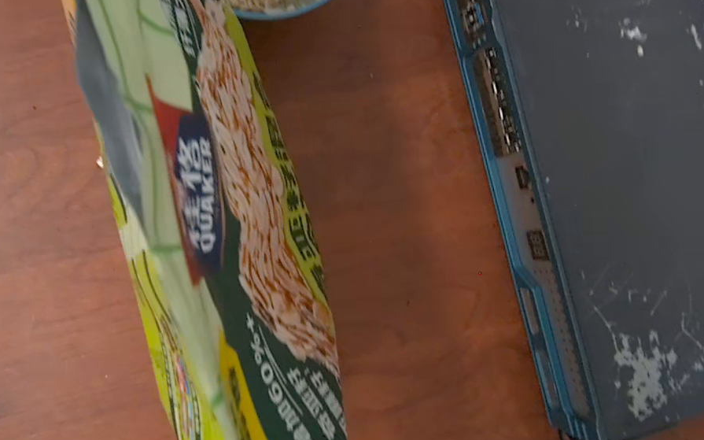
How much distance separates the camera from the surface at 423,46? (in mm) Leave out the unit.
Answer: 335
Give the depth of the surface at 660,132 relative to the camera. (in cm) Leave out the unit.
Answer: 32.0
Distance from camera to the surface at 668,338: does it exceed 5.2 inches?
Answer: yep
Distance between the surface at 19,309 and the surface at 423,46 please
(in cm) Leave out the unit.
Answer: 27.3
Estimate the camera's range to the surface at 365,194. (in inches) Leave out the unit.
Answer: 12.5
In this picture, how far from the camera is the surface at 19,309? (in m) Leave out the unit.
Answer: 0.260
